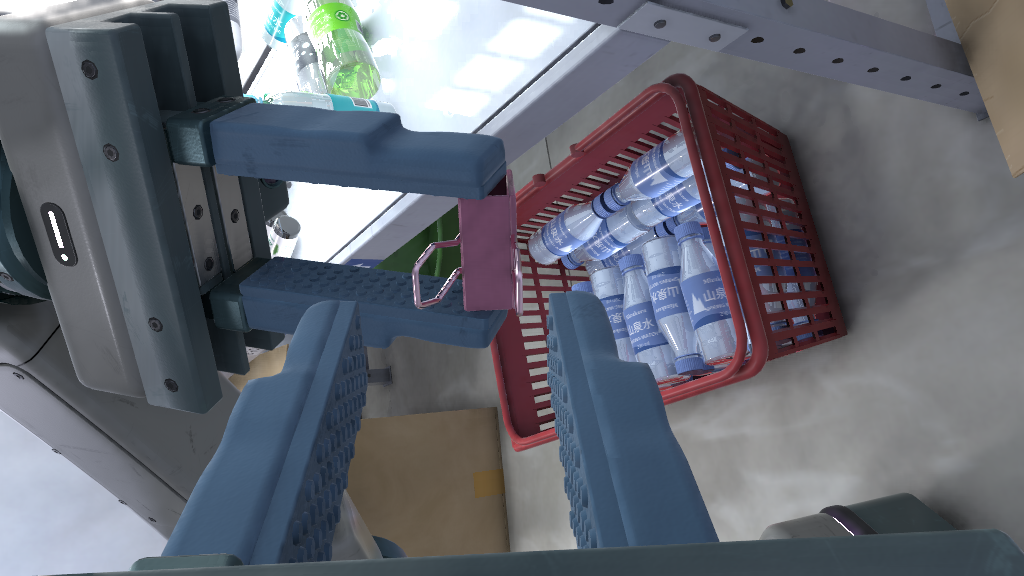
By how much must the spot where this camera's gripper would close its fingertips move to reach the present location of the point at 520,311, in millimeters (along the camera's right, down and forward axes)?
(13, -5, 24)

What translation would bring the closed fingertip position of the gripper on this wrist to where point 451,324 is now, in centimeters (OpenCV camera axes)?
(-0.5, -0.1, 5.0)

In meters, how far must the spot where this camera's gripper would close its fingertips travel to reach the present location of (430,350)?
1.719

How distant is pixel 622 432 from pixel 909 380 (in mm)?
906

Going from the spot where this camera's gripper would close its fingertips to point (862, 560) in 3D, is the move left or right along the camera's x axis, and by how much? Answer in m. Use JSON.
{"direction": "right", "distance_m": 0.043}

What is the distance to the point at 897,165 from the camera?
919 millimetres

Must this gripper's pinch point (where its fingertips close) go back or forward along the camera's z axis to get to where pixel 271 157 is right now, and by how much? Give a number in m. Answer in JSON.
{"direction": "forward", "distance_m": 0.042}

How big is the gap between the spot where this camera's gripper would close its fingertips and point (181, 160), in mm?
99

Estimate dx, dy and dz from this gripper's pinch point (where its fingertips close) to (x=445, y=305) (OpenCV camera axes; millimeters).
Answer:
(-7, -6, 52)

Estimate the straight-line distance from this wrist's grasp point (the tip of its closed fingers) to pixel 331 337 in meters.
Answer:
0.029

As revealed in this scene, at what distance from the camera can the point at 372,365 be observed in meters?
2.143

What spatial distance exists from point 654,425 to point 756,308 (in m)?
0.745

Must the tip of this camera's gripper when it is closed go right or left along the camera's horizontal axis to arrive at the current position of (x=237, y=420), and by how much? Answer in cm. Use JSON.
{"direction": "left", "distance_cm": 2.9}

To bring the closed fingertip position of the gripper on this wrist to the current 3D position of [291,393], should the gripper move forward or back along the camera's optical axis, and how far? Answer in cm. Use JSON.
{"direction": "back", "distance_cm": 3.8}

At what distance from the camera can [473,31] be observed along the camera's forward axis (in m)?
0.738

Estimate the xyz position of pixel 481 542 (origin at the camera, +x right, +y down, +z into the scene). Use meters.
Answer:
(-0.059, 0.490, 1.552)

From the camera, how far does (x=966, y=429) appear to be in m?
0.854

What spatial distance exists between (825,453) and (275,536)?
100.5 cm

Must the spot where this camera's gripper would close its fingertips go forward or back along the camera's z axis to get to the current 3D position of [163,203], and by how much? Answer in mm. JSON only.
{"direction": "forward", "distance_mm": 47}

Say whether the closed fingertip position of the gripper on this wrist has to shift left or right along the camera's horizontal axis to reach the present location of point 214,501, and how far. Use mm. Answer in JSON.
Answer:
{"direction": "left", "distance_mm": 27}
